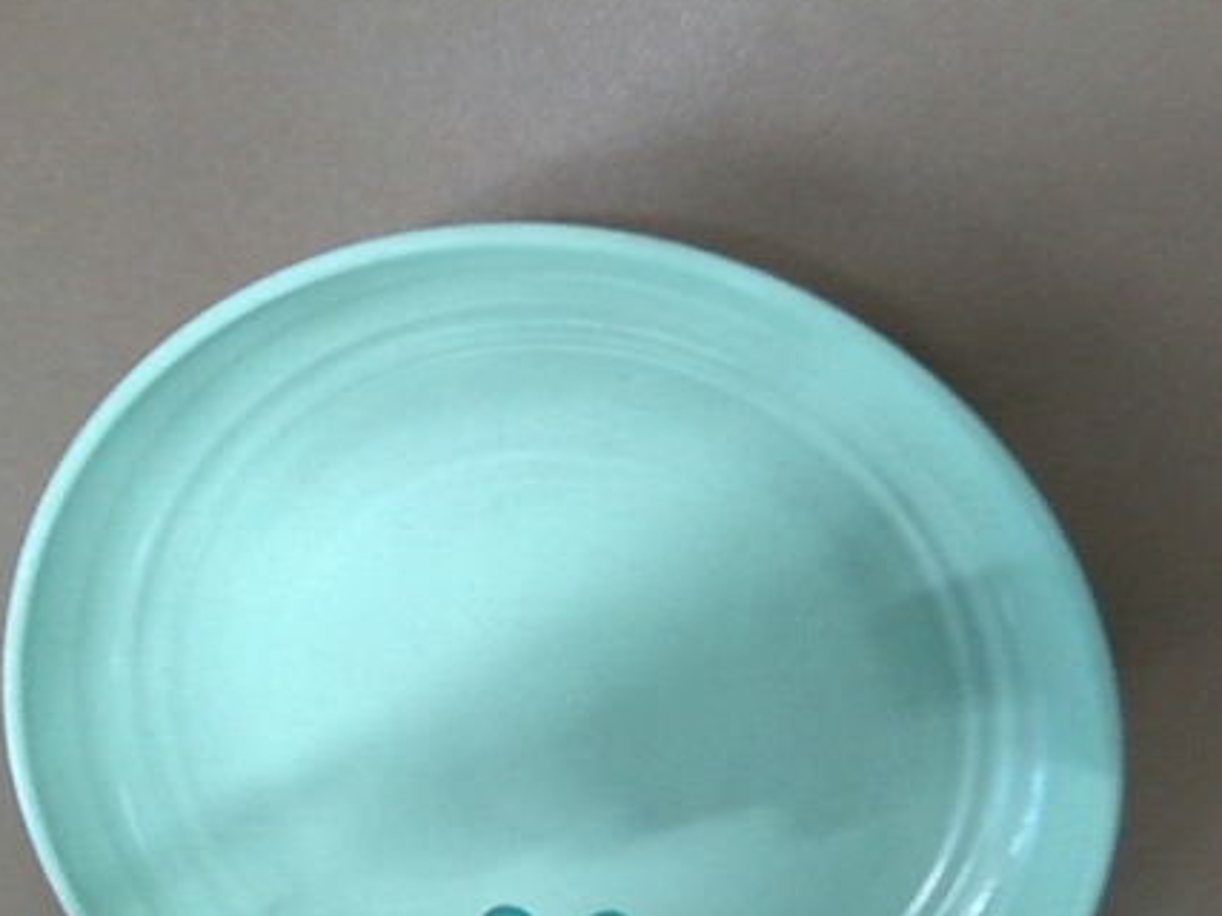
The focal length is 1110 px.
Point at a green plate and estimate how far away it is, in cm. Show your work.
Position in the image: (267, 608)
Edges: (3, 648), (1113, 691)
Size in pixels = sqrt((1113 - 3)**2 + (691 - 648)**2) = 1111 px
Physical size ~ 18.7 cm
Depth = focal length * physical size / size in pixels = 1110 * 18.7 / 1111 = 18.7 cm
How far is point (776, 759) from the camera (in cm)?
20.8
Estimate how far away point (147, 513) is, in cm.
19.6
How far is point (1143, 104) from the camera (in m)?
0.169
